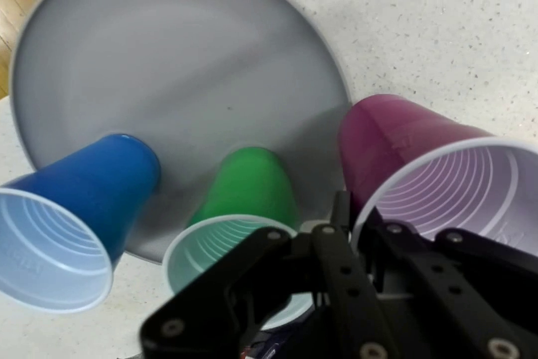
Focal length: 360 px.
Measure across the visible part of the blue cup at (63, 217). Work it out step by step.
Real size ≈ 8.8 cm
Endpoints: (42, 168), (100, 302)
Size in the image = √((100 − 42)² + (302 − 168)²) = 146 px
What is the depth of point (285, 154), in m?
0.30
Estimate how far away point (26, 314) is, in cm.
41.5
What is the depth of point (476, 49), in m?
0.26
